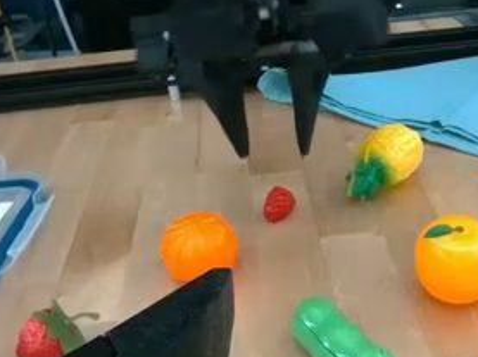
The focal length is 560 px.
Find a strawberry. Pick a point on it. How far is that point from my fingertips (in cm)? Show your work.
Where the fingertips would meet: at (360, 292), depth ≈ 11.0 cm
Strawberry: at (52, 337), depth ≈ 32.2 cm
Ahead = object depth - fingertip depth = 32.2 - 11.0 = 21.2 cm
Right of the fingertips ≈ -15.8 cm
Down from the fingertips ≈ 6.3 cm
Total distance = √(ahead² + right² + down²) = √(21.2² + (-15.8)² + 6.3²) = 27.2 cm
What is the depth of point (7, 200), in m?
0.469
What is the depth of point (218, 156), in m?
0.529
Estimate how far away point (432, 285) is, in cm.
34.6
